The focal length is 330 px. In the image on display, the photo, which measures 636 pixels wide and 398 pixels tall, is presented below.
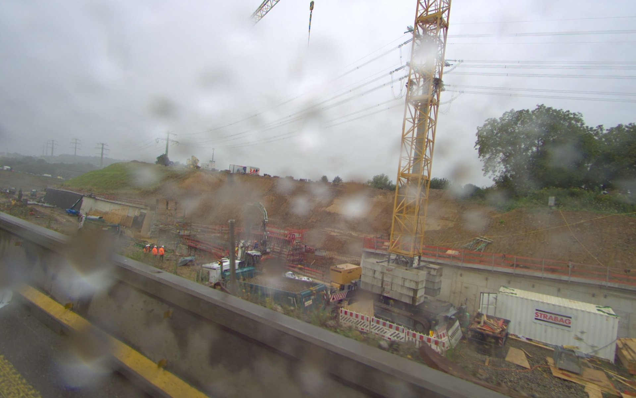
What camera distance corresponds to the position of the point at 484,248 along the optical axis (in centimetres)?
3298

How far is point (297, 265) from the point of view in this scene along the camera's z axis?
3929 centimetres

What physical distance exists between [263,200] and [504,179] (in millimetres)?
55293

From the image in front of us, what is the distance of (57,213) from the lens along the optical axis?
25.3 ft

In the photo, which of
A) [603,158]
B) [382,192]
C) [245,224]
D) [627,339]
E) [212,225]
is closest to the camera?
[212,225]

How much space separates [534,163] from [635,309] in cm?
3380

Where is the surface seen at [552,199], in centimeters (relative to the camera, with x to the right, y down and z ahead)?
(2634, -89, 3695)

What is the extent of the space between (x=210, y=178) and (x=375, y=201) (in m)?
63.0

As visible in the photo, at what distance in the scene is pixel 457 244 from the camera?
34.5m

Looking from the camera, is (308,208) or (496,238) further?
(496,238)

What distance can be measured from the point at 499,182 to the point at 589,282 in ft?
99.5

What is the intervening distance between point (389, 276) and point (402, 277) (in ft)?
2.89

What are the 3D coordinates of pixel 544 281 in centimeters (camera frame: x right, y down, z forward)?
(1842, 579, 2674)

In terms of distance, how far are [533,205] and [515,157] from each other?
14.2 metres

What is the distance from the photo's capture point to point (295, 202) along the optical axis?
2996 mm

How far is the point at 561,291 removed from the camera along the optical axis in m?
26.0

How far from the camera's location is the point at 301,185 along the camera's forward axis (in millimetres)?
2957

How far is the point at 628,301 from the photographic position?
2386cm

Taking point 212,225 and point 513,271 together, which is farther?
point 513,271

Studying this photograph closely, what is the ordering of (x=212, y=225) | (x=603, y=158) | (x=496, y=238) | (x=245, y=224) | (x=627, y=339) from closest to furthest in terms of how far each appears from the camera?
(x=212, y=225), (x=245, y=224), (x=627, y=339), (x=496, y=238), (x=603, y=158)

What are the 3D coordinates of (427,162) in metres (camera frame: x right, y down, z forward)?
(7.24, -2.94, 21.84)

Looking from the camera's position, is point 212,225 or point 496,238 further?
point 496,238

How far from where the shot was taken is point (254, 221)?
2.96 m
